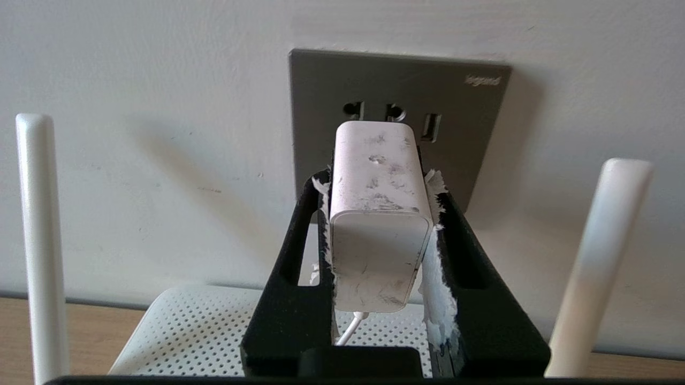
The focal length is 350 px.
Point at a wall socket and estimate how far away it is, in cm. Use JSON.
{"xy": [455, 123], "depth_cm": 15.9}
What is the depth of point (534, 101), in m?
0.159
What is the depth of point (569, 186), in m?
0.183
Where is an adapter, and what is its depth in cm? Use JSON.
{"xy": [377, 214], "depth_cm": 9.6}
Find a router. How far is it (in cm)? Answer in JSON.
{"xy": [182, 332], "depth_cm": 21.6}
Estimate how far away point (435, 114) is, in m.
0.157
